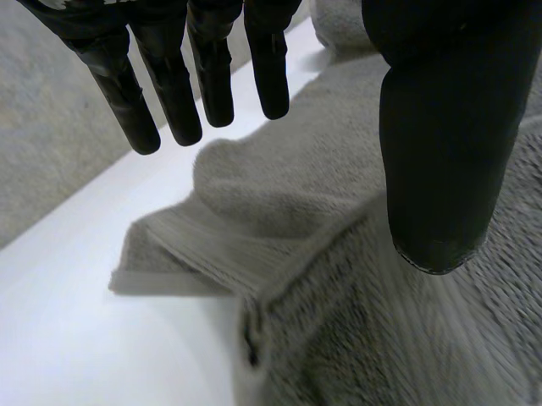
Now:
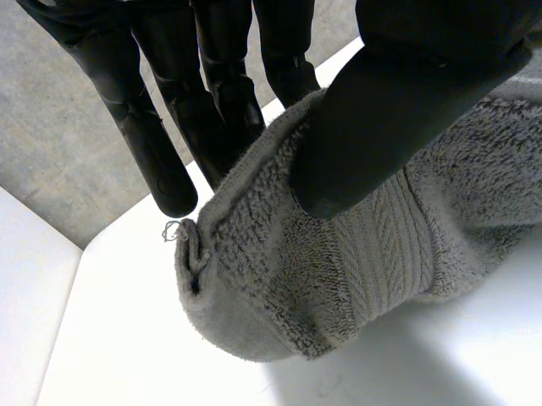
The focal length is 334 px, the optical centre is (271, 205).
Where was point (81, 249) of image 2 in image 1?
out of view
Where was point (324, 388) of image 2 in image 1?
out of view
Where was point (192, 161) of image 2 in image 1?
[98, 176]
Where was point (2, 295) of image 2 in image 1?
out of view
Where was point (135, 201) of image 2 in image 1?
[24, 228]
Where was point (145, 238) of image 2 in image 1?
[34, 275]
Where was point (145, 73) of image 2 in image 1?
[26, 68]
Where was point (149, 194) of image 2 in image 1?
[43, 218]
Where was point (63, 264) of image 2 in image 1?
out of view
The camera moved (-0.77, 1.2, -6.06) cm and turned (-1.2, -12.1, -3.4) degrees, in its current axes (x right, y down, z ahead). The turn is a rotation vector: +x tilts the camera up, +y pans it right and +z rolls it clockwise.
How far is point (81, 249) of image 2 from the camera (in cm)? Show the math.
Same point in image 1: out of view, so can't triangulate
Estimated depth ≈ 67.5 cm
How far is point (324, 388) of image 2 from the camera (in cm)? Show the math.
Same point in image 1: out of view, so can't triangulate
Estimated depth ≈ 20.3 cm
